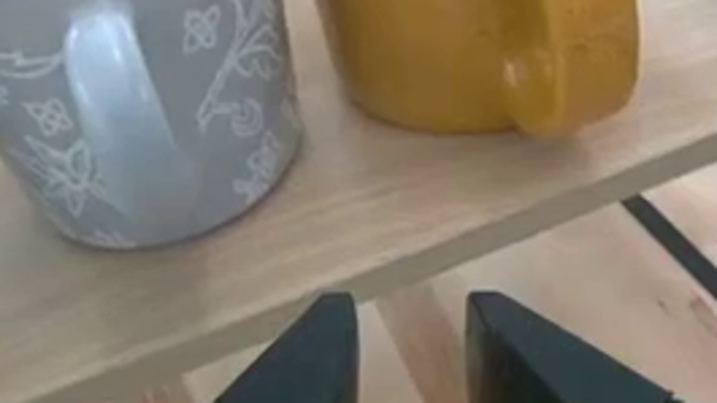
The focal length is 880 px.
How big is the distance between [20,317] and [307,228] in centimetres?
8.3

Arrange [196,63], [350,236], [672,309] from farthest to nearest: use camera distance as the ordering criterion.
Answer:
[672,309] → [350,236] → [196,63]

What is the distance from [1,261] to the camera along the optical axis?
256 millimetres

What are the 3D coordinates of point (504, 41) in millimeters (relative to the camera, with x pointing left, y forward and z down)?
(-39, 239, -43)

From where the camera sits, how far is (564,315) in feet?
1.288

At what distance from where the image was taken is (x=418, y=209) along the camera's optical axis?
0.818 feet

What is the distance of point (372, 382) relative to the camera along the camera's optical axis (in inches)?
15.02

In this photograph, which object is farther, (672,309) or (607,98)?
(672,309)

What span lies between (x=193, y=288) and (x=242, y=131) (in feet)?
0.147

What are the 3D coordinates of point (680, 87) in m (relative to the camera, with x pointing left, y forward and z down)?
(-0.096, 0.267, -0.034)

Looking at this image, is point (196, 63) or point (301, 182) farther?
point (301, 182)

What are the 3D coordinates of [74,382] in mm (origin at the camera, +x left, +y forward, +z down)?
(72, 221, 46)

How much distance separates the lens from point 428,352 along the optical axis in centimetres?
38.9

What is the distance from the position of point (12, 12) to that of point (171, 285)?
87mm

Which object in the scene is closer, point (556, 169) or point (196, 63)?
point (196, 63)

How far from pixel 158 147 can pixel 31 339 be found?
0.288 ft

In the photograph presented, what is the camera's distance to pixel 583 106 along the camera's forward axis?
0.217 meters

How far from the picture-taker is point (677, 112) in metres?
0.260

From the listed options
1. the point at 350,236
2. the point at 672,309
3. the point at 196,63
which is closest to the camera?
the point at 196,63

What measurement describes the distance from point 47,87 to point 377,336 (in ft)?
0.756

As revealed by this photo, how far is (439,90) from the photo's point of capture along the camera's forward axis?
0.256 metres

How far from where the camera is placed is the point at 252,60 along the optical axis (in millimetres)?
228

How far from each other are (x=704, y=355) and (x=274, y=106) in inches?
8.75
